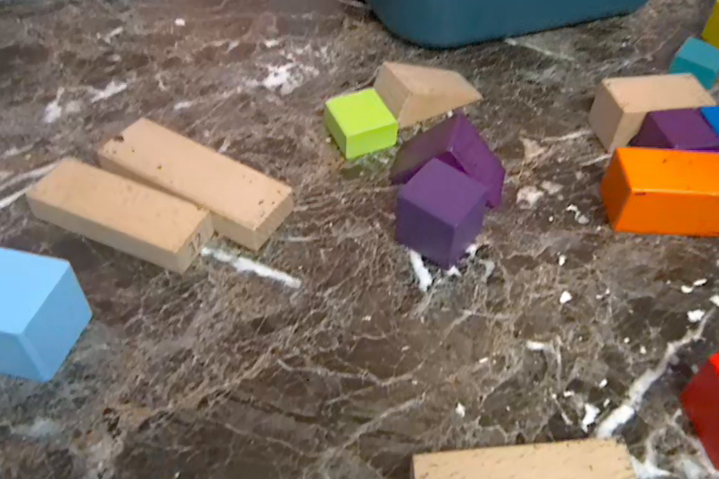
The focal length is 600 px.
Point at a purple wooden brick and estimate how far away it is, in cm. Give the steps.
Position in the image: (442, 203)
Edge pixels: (415, 251), (462, 172)
Span in pixels = sqrt((462 - 415)**2 + (251 - 172)**2) = 92 px
Physical span ~ 3.9 cm
Depth = focal length * physical span / span in pixels = 600 * 3.9 / 92 = 25.4 cm
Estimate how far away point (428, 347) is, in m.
0.244
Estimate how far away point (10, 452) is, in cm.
19.8
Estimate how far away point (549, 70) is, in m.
0.394
